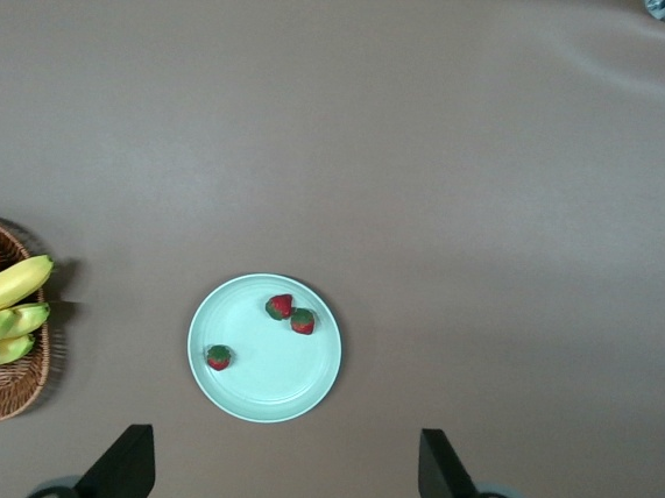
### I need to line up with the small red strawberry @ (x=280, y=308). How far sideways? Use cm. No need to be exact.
left: 4 cm

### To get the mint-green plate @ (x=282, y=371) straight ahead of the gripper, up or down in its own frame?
down

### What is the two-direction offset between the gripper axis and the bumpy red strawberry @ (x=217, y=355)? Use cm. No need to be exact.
left: 12 cm / down: 7 cm

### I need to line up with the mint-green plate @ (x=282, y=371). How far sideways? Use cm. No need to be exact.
left: 4 cm

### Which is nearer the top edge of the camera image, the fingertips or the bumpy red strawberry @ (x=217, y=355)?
the bumpy red strawberry @ (x=217, y=355)

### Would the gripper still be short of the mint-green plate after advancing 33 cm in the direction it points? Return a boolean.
true

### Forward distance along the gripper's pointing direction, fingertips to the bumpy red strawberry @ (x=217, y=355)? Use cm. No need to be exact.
42 cm

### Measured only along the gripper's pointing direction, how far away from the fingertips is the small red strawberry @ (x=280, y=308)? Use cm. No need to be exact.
41 cm

